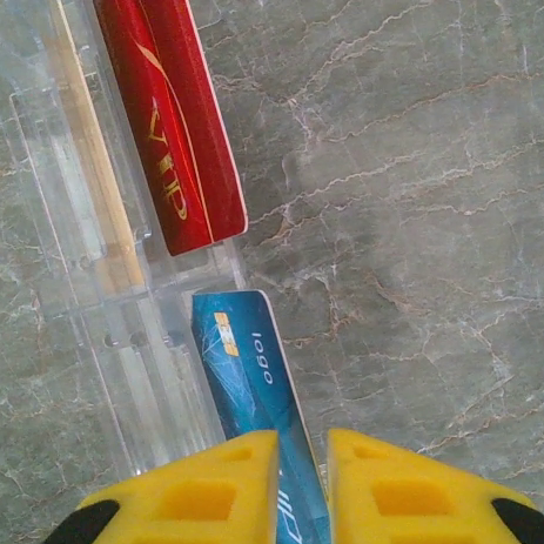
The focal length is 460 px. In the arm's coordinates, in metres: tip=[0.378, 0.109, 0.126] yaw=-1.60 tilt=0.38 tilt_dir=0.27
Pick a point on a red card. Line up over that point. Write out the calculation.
Red card: at (173, 131)
Going straight down, the gripper lands at: (330, 335)
Offset right in the picture ≈ -0.030 m
Offset up in the picture ≈ 0.067 m
Picture right, in the arm's axes = (cos(yaw), sin(yaw)) = (cos(-1.60), sin(-1.60)) = (-0.029, -1.000)
Picture up, in the arm's axes = (-sin(yaw), cos(yaw)) = (1.000, -0.029)
Move = offset right × picture right + offset up × picture up = -0.030 × (-0.029, -1.000) + 0.067 × (1.000, -0.029) = (0.068, 0.028) m
Goal = tip + move = (0.378, 0.109) + (0.068, 0.028) = (0.446, 0.137) m
Distance to move = √(0.068² + 0.028²) = 0.074 m
Already lined up (within 0.02 m)? 0.074 ≥ 0.02, so no
